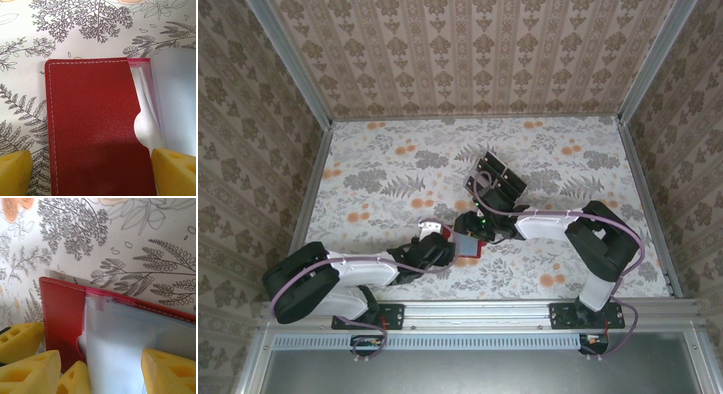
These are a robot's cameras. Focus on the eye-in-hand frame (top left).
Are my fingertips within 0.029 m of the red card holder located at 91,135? yes
